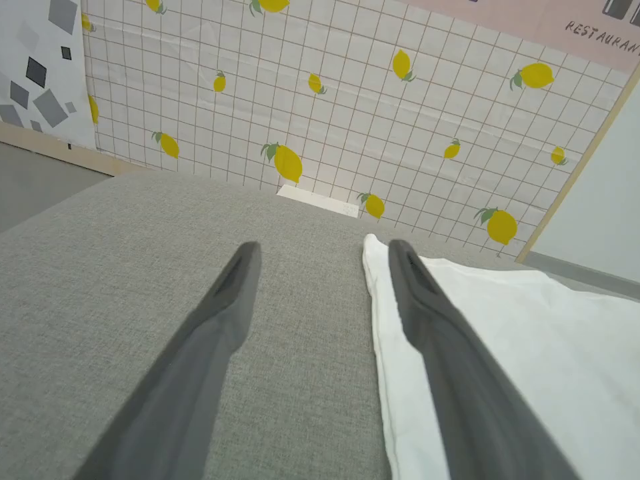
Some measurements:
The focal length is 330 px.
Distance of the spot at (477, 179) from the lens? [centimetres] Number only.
81.5
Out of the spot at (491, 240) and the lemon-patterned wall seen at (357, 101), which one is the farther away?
spot at (491, 240)
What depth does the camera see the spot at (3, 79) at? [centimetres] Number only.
88.2
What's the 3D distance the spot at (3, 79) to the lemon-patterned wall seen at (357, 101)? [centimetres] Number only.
102.9
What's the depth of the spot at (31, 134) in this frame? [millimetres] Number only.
971
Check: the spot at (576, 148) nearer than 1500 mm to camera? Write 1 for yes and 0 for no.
1
